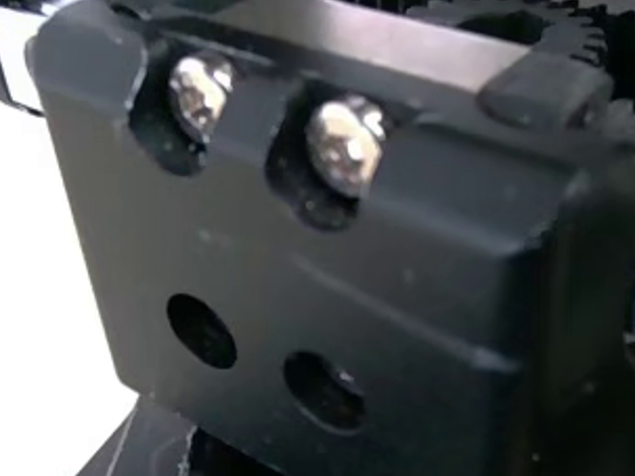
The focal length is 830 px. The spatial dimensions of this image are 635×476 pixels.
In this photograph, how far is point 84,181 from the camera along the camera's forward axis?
0.059m

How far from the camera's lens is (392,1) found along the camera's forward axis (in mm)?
74

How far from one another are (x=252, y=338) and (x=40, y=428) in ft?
0.213

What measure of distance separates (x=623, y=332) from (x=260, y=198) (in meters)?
0.024

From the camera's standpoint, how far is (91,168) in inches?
2.30

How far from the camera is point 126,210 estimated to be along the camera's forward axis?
5.8 cm

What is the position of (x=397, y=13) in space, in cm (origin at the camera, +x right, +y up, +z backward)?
(0.7, 2.0, -7.4)

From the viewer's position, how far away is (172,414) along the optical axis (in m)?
0.070

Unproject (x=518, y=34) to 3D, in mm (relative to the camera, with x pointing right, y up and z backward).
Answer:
(15, 15, -61)

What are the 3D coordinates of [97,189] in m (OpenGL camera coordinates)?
(-0.015, 0.003, -0.059)

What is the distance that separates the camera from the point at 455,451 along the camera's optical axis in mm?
49

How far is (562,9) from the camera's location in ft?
0.210

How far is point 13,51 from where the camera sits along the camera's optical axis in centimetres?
7.5

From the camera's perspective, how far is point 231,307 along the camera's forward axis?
2.21 inches
